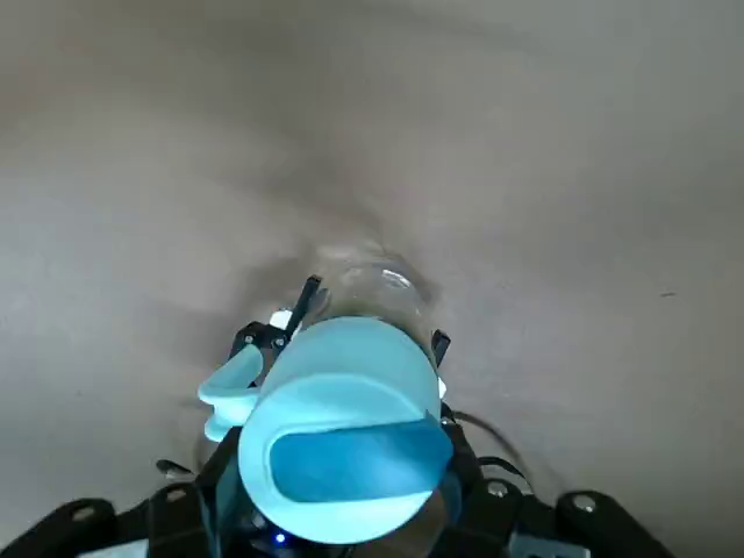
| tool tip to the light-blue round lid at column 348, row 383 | 4.3 cm |
